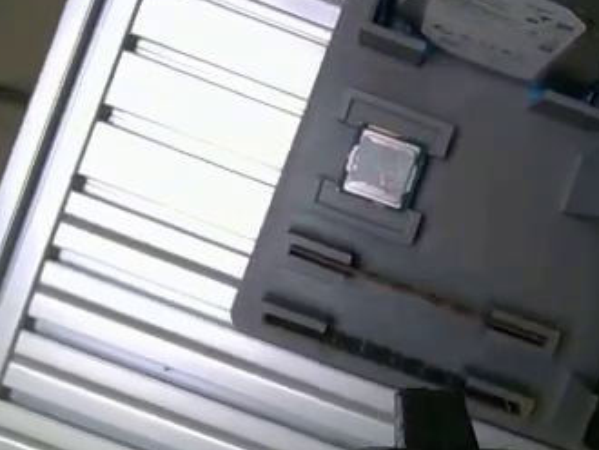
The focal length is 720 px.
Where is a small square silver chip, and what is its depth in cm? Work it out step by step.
Location: (383, 167)
Edges: (348, 156), (416, 179)
Size in the image = √((416 − 348)² + (179 − 156)²) = 72 px
Real size ≈ 3.5 cm
Depth = focal length × real size / size in the image = 720 × 3.5 / 72 = 35.0 cm
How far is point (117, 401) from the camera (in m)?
0.380
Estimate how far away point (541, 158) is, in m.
0.370
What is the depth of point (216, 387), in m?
0.381
